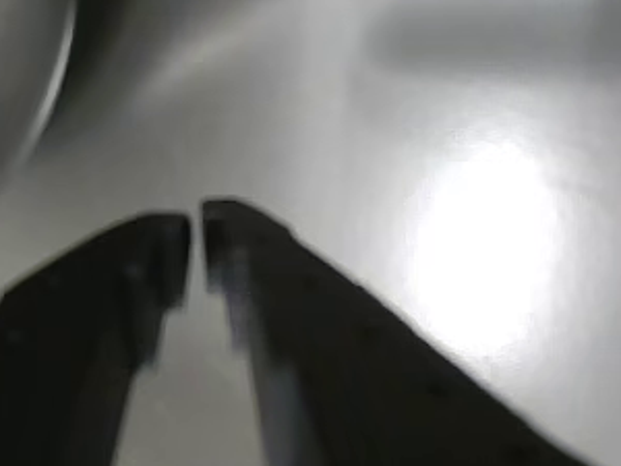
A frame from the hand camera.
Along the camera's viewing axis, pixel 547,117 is 5.2 inches out.
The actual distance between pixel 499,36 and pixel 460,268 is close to 1.7 inches.
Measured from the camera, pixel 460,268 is 6.1 inches away.
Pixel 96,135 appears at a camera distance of 7.2 inches.
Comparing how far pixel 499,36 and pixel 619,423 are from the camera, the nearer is pixel 499,36.
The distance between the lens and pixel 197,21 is 6.1 inches.
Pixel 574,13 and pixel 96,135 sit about 4.1 inches from each other.
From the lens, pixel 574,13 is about 4.7 inches away.
